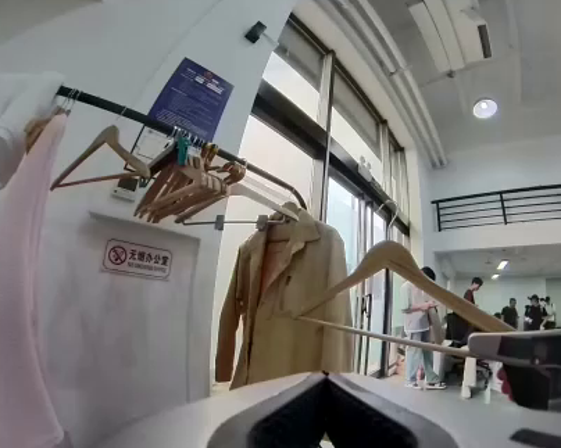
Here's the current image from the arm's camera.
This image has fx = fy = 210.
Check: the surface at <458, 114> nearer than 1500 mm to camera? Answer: no
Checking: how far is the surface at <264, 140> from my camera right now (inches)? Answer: Somewhere near 70.1 in.
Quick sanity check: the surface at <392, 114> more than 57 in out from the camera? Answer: yes
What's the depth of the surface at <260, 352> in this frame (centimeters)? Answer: About 57.8 cm from the camera.
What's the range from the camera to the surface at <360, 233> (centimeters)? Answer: Maybe 232.1 cm.
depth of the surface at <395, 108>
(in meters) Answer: Around 3.406 m.
